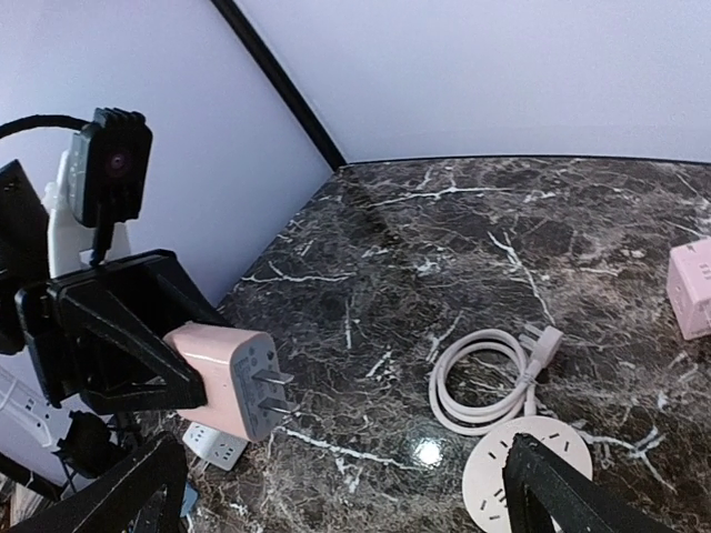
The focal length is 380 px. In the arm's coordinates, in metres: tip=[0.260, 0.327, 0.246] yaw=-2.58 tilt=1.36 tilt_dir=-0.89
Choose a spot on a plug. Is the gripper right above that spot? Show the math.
Plug: pixel (236, 361)
Where the gripper would land: below the image
Error right in the image ≈ -0.036 m
Error up in the image ≈ 0.038 m
Image right, in the arm's axes = (cos(yaw), sin(yaw)) = (cos(-2.58), sin(-2.58)) = (-0.846, -0.533)
Image up, in the arm's axes = (-sin(yaw), cos(yaw)) = (0.533, -0.846)
Move = error right × image right + error up × image up = -0.036 × (-0.846, -0.533) + 0.038 × (0.533, -0.846) = (0.051, -0.013) m
Goal = tip + move = (0.260, 0.327) + (0.051, -0.013) = (0.311, 0.314) m
Distance to move = √(0.051² + (-0.013)²) = 0.053 m
Lined up (within 0.02 m)? 0.053 ≥ 0.02, so no
